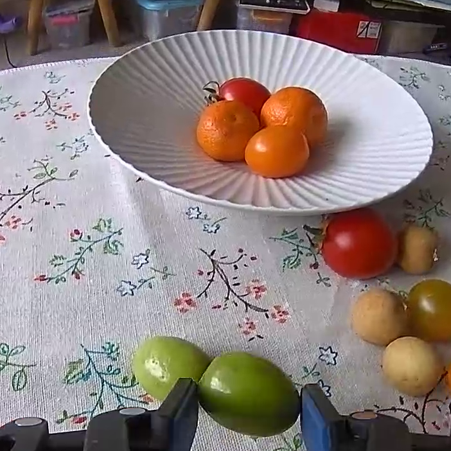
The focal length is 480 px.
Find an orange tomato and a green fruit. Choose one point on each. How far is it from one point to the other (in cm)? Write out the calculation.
Orange tomato: pixel (278, 151), depth ≈ 25.7 cm
Green fruit: pixel (246, 392), depth ≈ 14.8 cm
Difference across the image ≈ 10.8 cm
Depth difference = 25.7 - 14.8 = 10.9 cm
Total distance = sqrt(difference across the image^2 + depth difference^2) = sqrt(10.8^2 + 10.9^2) = 15.3 cm
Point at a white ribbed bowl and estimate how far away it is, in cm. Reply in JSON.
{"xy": [150, 99], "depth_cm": 29.0}
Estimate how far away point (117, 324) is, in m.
0.215
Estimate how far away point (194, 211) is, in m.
0.267
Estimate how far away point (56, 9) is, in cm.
99.8
